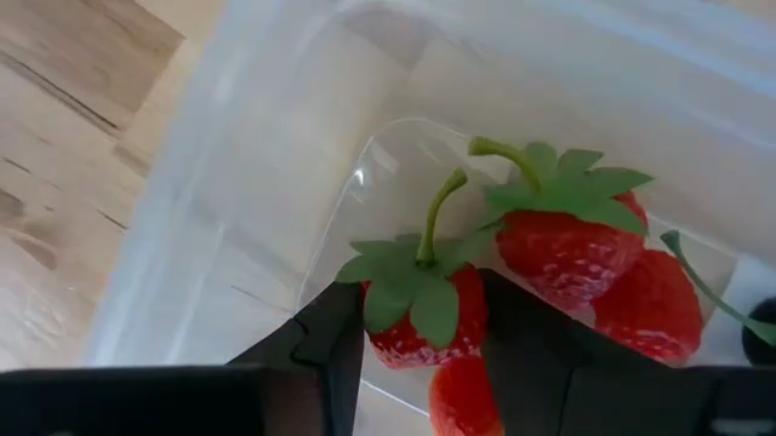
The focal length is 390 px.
Give me the side offset to the red strawberry @ (423, 321), measured from the fingertips. -> left 0.3 cm
